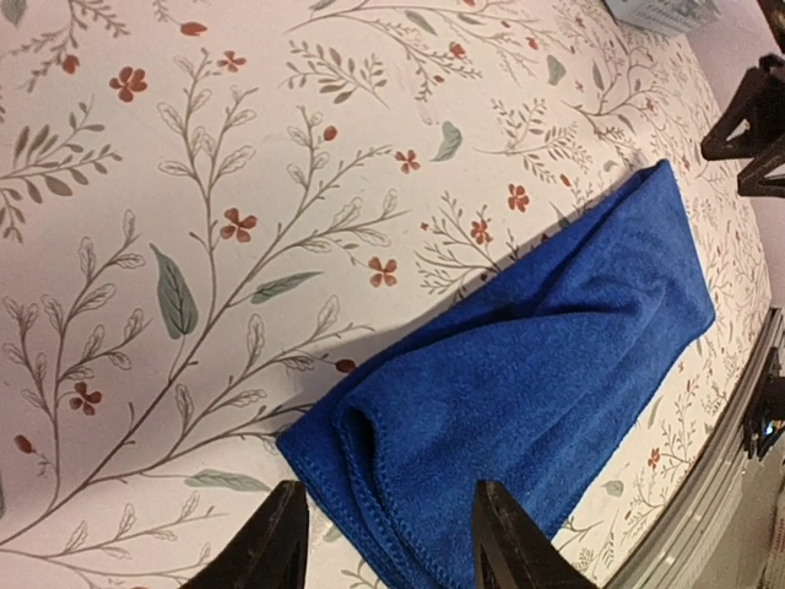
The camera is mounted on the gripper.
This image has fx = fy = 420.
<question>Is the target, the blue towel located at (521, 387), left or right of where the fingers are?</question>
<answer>For the blue towel, it's right.</answer>
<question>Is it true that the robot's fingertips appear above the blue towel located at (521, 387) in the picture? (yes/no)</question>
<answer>No.</answer>
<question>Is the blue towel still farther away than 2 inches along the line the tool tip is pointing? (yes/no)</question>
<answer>yes</answer>
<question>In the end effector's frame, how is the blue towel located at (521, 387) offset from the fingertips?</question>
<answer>Move the gripper 2.3 inches right, 1.2 inches down and 3.2 inches forward.</answer>
